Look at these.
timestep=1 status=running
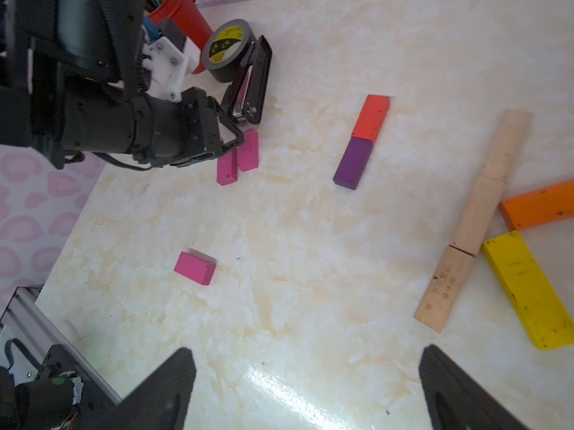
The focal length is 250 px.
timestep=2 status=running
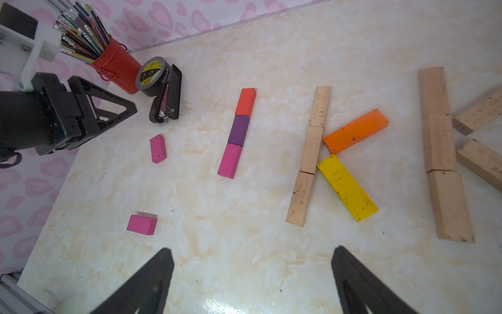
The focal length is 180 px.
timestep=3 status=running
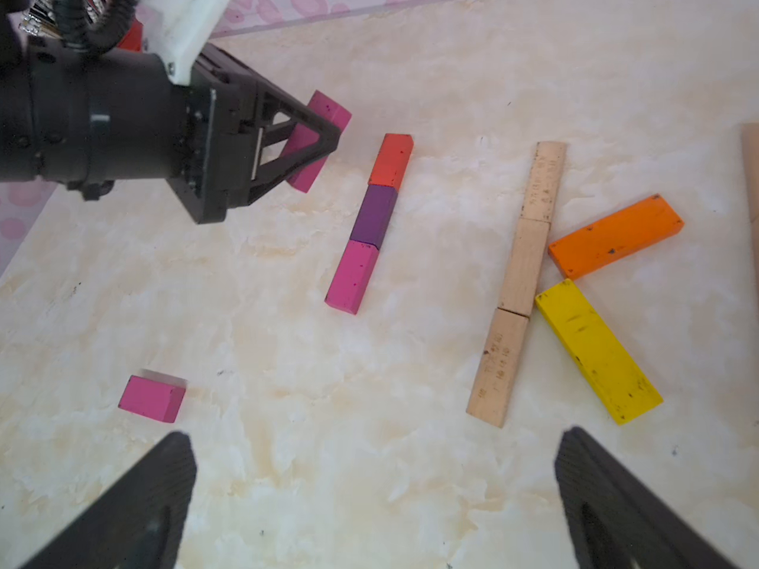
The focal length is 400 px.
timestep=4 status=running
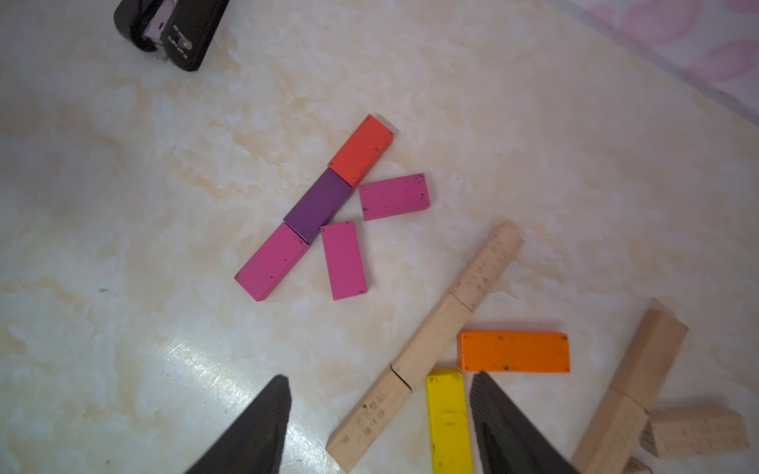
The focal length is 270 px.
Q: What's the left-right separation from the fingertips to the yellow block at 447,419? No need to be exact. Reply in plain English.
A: To be in line with the yellow block at 447,419, the fingertips should slide 55 millimeters right.
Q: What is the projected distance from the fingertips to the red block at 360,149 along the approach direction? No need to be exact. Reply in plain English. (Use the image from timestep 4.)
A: The red block at 360,149 lies ahead of the gripper tips, along the gripper axis, by 187 millimeters.
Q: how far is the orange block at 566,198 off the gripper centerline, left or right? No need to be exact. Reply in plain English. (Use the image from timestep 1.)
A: Centering the tool tip on the orange block at 566,198 calls for a sideways translation of 236 millimeters right.
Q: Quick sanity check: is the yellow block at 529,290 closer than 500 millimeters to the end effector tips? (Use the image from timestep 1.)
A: yes
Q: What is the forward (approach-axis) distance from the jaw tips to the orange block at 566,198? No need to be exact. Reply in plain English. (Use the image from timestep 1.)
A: The forward offset of the orange block at 566,198 from the gripper's fingertips along the gripper's axis is 146 millimeters.
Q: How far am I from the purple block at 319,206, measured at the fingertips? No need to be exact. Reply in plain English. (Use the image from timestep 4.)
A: The purple block at 319,206 is located 166 millimeters from the end effector's fingertips.
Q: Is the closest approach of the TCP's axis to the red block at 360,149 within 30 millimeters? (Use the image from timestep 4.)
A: no
